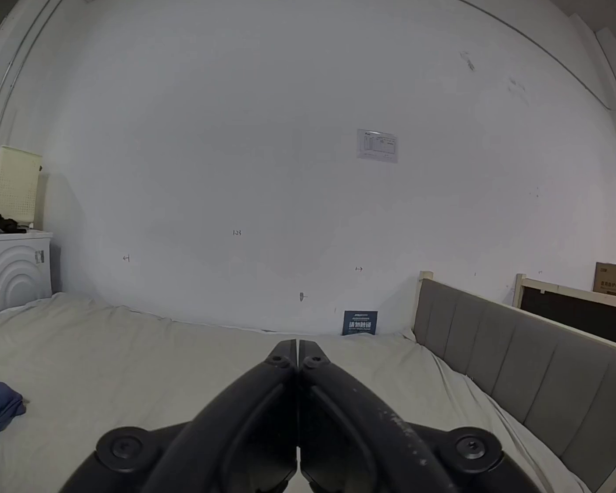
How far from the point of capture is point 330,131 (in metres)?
1.164

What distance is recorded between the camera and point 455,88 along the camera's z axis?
1.189 m

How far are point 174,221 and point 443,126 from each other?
157.0cm

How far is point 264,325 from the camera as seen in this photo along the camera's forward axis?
1.192 metres

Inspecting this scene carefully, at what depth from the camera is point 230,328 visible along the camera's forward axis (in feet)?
3.636

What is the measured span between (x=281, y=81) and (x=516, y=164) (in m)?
1.595

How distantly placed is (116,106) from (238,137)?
2.934 feet

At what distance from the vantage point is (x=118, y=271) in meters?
1.131

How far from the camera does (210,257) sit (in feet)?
3.812

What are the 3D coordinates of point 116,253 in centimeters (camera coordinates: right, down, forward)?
(-106.9, 5.3, 112.7)

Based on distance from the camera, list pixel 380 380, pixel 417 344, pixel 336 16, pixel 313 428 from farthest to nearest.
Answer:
pixel 336 16 > pixel 417 344 > pixel 380 380 > pixel 313 428

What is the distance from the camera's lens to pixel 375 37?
113.6 cm

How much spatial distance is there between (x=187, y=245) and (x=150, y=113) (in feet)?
2.626

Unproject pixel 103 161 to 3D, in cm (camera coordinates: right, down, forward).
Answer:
(-121.1, -49.2, 108.9)

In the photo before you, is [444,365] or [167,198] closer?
[444,365]

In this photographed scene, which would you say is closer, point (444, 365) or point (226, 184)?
point (444, 365)

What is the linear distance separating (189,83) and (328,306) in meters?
1.437

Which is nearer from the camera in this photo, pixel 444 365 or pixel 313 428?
pixel 313 428

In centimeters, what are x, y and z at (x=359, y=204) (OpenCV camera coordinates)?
(25.5, -20.4, 119.3)

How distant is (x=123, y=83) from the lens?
3.464 ft

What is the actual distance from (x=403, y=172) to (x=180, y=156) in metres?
1.162

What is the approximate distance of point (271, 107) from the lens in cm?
113.8

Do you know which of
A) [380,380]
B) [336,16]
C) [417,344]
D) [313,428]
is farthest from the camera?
[336,16]
